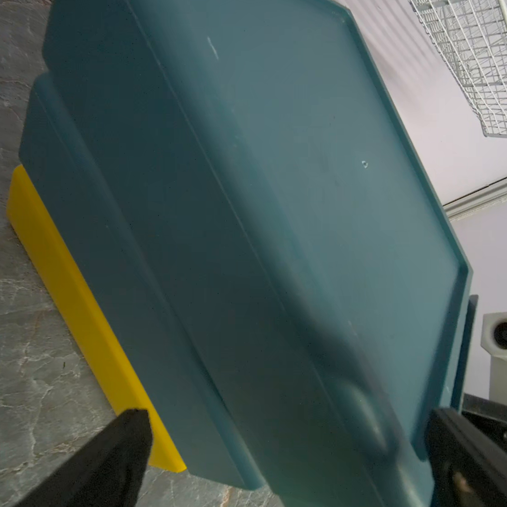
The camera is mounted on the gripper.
sideways move needed to align with the yellow block located at (x=29, y=216)? [inches] Round it. Number only. Count right as positive.
Answer:
-6
Distance from the jaw tips to the yellow block located at (x=29, y=216) along the approach axis? [inches] Round it. Number only.
Answer:
5
